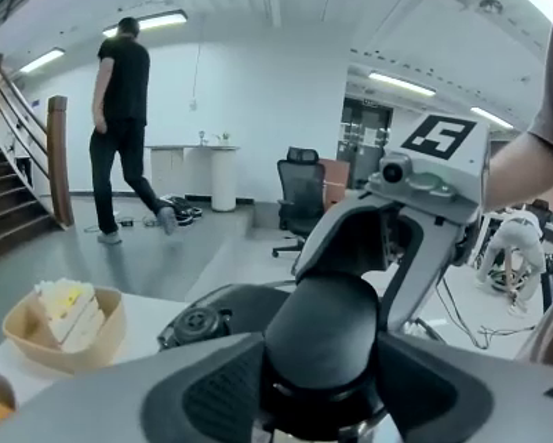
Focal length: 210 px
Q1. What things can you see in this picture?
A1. A person walking, another person bending over, a staircase, an office chair, a tan container with something pale and yellow in it, and parts of a grey and black robot.

Q2. Need depth of the point seen at x=323, y=333 from the camera.
A2. Approx. 0.10 m

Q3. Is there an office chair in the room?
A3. Yes, there is.

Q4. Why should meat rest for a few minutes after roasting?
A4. Resting helps the meat hold on to its juices when it is cut.

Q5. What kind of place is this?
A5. An indoor workspace with white walls

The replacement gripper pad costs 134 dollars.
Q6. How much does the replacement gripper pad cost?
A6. 134 dollars

Q7. How far from the camera would you say the spot at pixel x=316, y=305 is?
A7. Approx. 0.11 m

Q8. What depth would a depth sensor at the camera report for the spot at pixel x=189, y=79?
A8. Approx. 2.49 m

